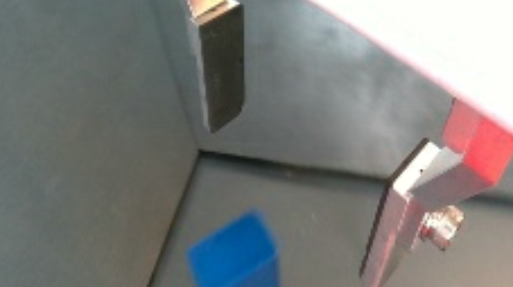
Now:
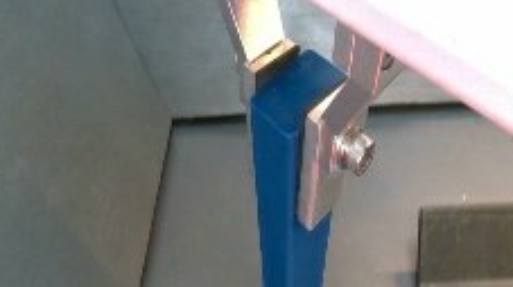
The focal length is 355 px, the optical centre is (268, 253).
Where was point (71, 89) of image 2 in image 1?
[109, 117]
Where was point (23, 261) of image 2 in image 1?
[45, 263]
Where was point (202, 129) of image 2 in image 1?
[224, 164]
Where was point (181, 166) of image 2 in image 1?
[200, 195]
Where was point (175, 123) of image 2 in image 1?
[202, 154]
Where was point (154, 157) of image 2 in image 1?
[176, 184]
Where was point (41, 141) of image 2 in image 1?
[76, 162]
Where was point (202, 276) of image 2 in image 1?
out of view
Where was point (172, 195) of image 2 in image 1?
[187, 222]
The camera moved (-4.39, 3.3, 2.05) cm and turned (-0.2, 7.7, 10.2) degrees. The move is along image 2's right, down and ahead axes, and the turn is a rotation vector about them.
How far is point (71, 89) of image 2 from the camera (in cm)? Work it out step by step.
Same point in image 1: (109, 117)
Lens distortion: small, but non-square pixels can throw off triangulation
Depth: about 27.0 cm
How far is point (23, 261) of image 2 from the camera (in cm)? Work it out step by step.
Same point in image 1: (45, 263)
Lens distortion: small
Without the rotation = (45, 263) rotated by (0.2, -7.7, -10.2) degrees = (-22, 311)
Shift in y = 311 - 261 = 50 px
Pixels from centre = 311 - 253 = 58 px
Depth = (focal length * move down - pixels from centre * move ahead) / shift = (355 * 3.3 - 58 * 2.05) / 50 = (1171.5 - 118.9) / 50 = 1052.6 / 50 = 21.1 cm
